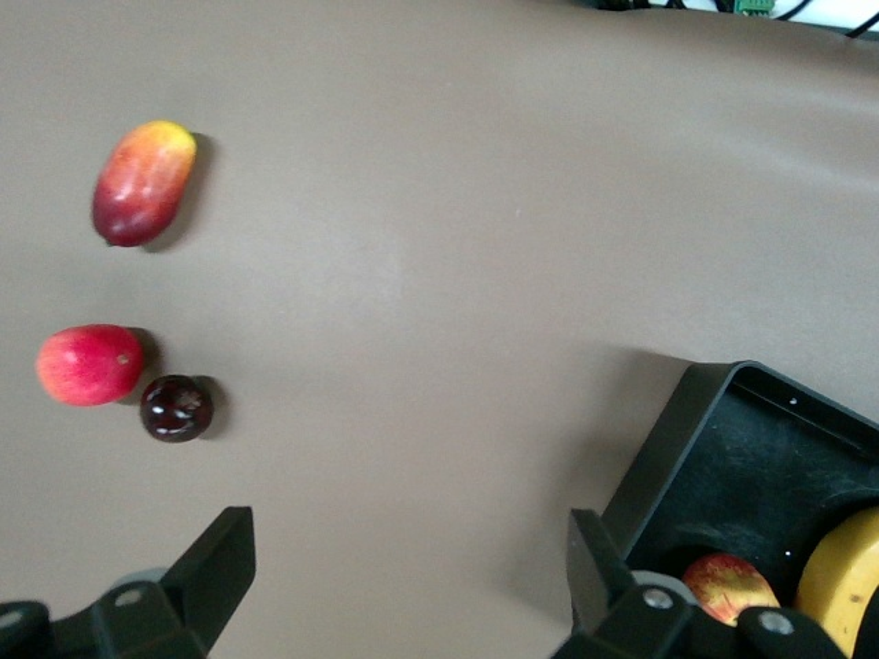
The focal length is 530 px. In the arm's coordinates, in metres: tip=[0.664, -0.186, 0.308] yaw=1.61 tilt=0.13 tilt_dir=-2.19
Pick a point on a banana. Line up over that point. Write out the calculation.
Banana: pixel (838, 586)
Where the gripper would land: (470, 401)
Gap right in the image ≈ 0.278 m
Gap up in the image ≈ -0.137 m
Image right, in the arm's axes = (cos(yaw), sin(yaw)) = (cos(1.61), sin(1.61)) = (-0.039, 0.999)
Image up, in the arm's axes = (-sin(yaw), cos(yaw)) = (-0.999, -0.039)
Move = gap right · image right + gap up · image up = 0.278 · (-0.039, 0.999) + (-0.137) · (-0.999, -0.039) = (0.126, 0.283) m
New position = tip + move = (0.664, -0.186) + (0.126, 0.283) = (0.790, 0.097) m
Length of the move = √(0.126² + 0.283²) = 0.310 m
Lined up to begin with (within 0.02 m)? 0.310 ≥ 0.02, so no
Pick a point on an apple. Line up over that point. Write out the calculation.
Apple: pixel (89, 364)
Where the gripper would land: (470, 401)
Gap right in the image ≈ -0.319 m
Gap up in the image ≈ 0.043 m
Image right, in the arm's axes = (cos(yaw), sin(yaw)) = (cos(1.61), sin(1.61)) = (-0.039, 0.999)
Image up, in the arm's axes = (-sin(yaw), cos(yaw)) = (-0.999, -0.039)
Move = gap right · image right + gap up · image up = -0.319 · (-0.039, 0.999) + 0.043 · (-0.999, -0.039) = (-0.031, -0.320) m
New position = tip + move = (0.664, -0.186) + (-0.031, -0.320) = (0.633, -0.506) m
Length of the move = √((-0.031)² + (-0.320)²) = 0.321 m
Lined up to begin with (within 0.02 m)? 0.321 ≥ 0.02, so no
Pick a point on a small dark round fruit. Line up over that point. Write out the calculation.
Small dark round fruit: pixel (175, 401)
Where the gripper would land: (470, 401)
Gap right in the image ≈ -0.252 m
Gap up in the image ≈ 0.008 m
Image right, in the arm's axes = (cos(yaw), sin(yaw)) = (cos(1.61), sin(1.61)) = (-0.039, 0.999)
Image up, in the arm's axes = (-sin(yaw), cos(yaw)) = (-0.999, -0.039)
Move = gap right · image right + gap up · image up = -0.252 · (-0.039, 0.999) + 0.008 · (-0.999, -0.039) = (0.002, -0.252) m
New position = tip + move = (0.664, -0.186) + (0.002, -0.252) = (0.666, -0.438) m
Length of the move = √(0.002² + (-0.252)²) = 0.252 m
Lined up to begin with (within 0.02 m)? 0.252 ≥ 0.02, so no
